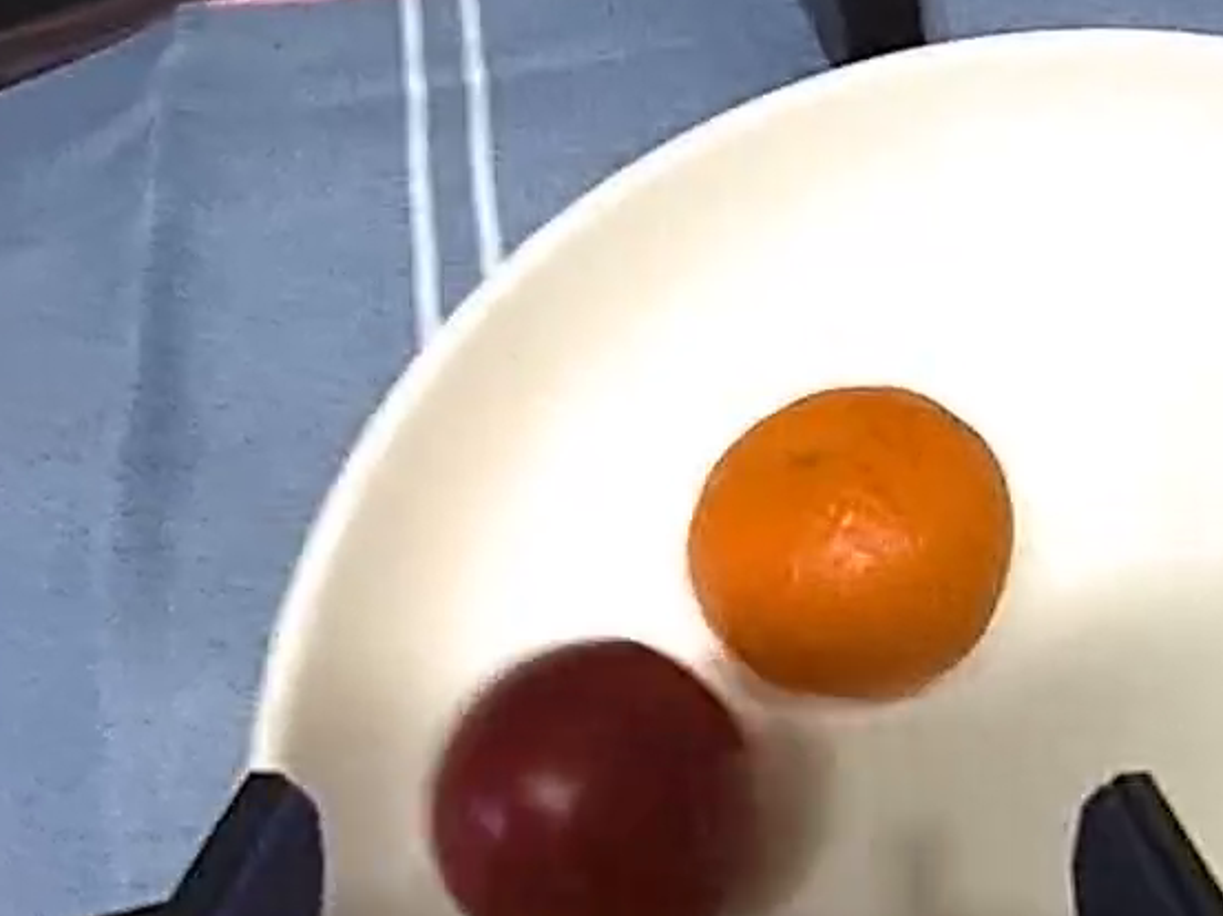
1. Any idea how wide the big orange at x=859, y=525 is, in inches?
1.7 in
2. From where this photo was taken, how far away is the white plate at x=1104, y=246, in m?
0.220 m
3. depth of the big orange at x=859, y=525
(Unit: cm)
17.0 cm
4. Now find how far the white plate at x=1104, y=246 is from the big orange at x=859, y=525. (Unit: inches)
3.2 in
